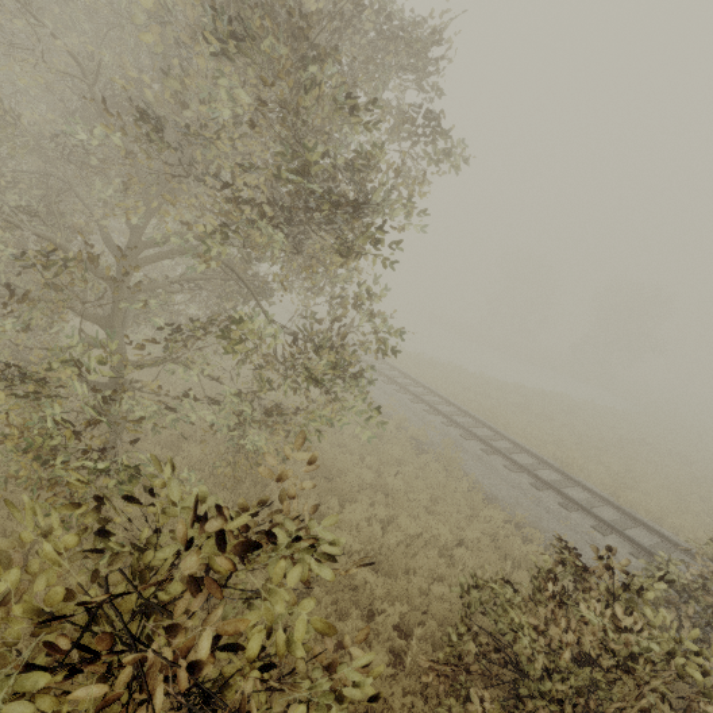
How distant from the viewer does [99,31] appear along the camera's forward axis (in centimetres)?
813

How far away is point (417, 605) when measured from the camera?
7.11m

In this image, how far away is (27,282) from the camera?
28.6 feet

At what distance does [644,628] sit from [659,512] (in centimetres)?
1149

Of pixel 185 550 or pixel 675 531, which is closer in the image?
pixel 185 550

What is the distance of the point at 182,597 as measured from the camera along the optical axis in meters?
2.23

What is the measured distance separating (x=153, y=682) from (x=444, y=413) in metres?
14.4

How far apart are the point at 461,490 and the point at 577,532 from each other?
3.00m

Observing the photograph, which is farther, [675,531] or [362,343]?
[675,531]

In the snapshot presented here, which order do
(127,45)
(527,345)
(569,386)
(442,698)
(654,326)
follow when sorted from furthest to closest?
(527,345) → (654,326) → (569,386) → (127,45) → (442,698)

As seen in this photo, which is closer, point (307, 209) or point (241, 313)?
point (307, 209)

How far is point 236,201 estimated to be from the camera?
16.5 feet

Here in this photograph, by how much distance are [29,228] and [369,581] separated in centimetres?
786

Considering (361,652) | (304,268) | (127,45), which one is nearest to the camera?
(361,652)

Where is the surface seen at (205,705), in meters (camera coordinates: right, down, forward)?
(-1.02, 2.38, 2.98)

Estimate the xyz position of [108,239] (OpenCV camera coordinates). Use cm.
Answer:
(-422, -199, 770)

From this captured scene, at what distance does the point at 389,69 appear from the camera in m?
6.03

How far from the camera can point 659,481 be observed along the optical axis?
16704mm

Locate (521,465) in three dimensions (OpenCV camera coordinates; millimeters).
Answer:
(5136, 3374, 13018)

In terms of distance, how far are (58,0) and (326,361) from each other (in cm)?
816
